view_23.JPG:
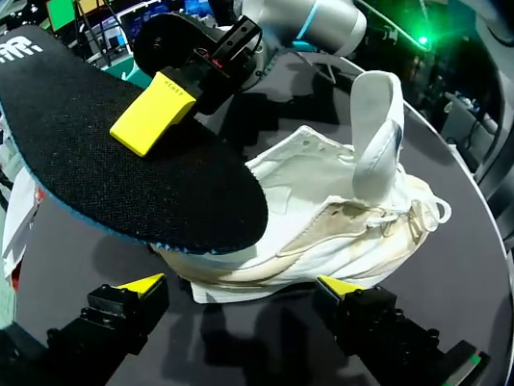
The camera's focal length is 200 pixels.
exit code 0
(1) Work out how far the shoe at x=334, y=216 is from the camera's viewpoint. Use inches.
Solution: 4.0 inches.
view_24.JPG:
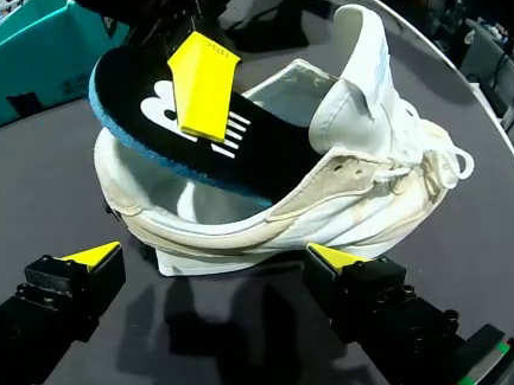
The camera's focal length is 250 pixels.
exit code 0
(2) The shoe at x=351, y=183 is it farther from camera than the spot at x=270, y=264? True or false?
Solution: False.
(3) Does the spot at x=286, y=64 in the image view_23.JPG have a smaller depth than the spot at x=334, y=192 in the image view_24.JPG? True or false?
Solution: False.
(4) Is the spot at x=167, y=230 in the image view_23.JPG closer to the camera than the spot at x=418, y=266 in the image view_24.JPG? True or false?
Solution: True.
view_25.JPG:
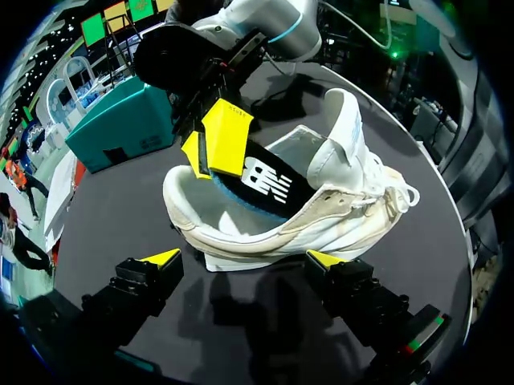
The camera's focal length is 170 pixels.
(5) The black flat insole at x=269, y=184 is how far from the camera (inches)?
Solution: 4.4 inches.
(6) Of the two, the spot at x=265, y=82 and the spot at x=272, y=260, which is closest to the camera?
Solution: The spot at x=272, y=260.
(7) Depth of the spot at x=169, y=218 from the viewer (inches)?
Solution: 8.9 inches.
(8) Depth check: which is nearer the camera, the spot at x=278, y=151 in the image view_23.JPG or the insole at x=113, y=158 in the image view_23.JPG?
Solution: The insole at x=113, y=158 in the image view_23.JPG.
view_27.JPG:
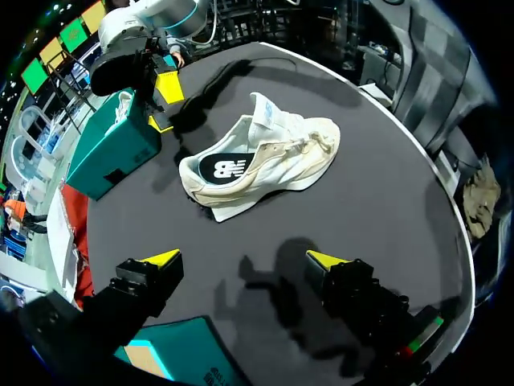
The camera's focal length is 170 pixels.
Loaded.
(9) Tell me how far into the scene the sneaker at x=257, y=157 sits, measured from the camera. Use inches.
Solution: 8.1 inches.
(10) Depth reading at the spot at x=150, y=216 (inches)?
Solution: 12.6 inches.
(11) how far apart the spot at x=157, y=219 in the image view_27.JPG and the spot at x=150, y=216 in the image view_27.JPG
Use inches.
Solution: 0.7 inches.
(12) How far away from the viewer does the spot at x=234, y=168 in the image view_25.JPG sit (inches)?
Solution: 3.5 inches.
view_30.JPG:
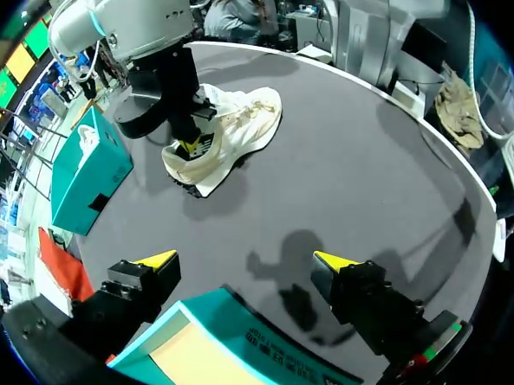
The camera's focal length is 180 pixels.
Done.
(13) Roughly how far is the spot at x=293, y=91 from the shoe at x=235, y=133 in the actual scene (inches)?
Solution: 9.7 inches.
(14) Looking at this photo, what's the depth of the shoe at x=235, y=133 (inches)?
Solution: 12.2 inches.
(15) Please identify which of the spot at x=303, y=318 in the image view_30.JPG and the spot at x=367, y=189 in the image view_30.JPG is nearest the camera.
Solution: The spot at x=303, y=318 in the image view_30.JPG.
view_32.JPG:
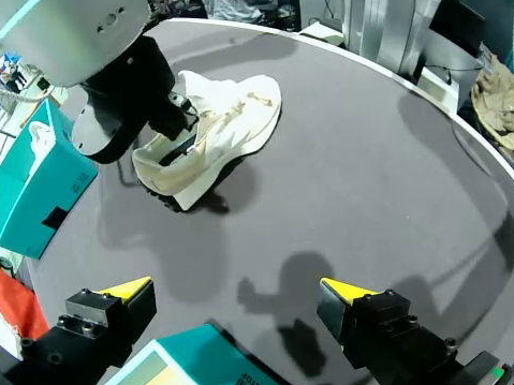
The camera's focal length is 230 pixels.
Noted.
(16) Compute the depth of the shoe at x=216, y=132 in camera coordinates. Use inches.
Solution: 11.9 inches.
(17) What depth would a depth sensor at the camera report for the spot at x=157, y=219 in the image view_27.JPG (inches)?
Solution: 12.4 inches.
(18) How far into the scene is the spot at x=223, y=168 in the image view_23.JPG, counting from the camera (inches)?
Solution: 4.5 inches.
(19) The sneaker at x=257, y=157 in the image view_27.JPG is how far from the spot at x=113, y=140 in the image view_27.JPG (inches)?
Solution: 13.7 inches.
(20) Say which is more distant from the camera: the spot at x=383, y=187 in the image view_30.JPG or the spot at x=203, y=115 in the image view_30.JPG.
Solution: The spot at x=383, y=187 in the image view_30.JPG.
